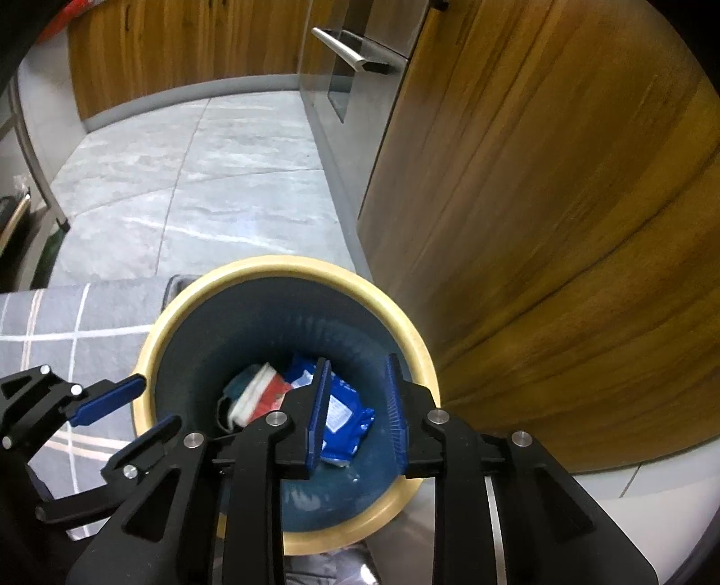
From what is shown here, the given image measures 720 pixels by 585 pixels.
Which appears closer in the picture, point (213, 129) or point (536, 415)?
point (536, 415)

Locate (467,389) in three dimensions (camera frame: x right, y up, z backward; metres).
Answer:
(0.108, -0.094, -0.256)

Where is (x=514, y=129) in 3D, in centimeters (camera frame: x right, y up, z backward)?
(11.3, 12.3, -15.3)

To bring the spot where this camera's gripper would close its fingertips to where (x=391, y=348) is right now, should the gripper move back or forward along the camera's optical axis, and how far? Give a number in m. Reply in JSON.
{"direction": "forward", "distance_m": 0.130}

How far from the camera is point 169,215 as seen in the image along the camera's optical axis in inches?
22.08

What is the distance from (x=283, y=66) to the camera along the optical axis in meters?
0.92

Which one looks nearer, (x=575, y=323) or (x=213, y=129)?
(x=575, y=323)

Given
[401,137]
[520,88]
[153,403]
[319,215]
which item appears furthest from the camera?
[319,215]

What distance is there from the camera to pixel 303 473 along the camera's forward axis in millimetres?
63

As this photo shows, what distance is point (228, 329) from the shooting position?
11.08 inches

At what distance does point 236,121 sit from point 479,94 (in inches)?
40.10

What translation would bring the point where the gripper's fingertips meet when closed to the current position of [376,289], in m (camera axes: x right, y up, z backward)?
(0.014, 0.044, -0.128)

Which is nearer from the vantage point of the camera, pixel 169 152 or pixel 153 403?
pixel 153 403

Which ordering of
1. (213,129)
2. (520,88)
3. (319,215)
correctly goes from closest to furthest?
1. (520,88)
2. (319,215)
3. (213,129)

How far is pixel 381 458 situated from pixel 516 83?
360 mm

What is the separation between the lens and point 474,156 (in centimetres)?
20.2

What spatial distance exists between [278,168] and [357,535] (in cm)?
83.0

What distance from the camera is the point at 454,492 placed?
0.156ft

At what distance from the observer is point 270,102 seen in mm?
960

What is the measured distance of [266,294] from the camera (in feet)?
0.89

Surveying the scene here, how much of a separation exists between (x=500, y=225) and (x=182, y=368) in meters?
0.31

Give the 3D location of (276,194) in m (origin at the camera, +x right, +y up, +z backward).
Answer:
(-0.221, 0.268, -0.663)

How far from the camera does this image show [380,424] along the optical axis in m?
0.29

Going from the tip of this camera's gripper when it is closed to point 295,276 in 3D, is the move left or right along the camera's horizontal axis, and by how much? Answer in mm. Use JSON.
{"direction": "left", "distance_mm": 63}

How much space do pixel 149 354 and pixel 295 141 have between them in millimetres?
856

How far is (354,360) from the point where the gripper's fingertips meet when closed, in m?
0.20

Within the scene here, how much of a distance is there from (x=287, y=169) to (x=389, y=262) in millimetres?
523
